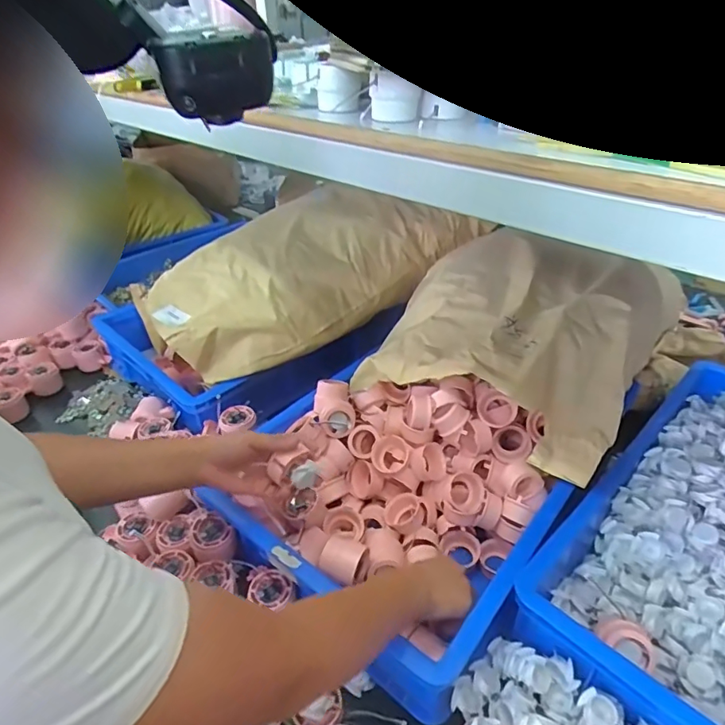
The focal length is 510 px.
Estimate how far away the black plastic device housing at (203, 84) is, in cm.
22.4
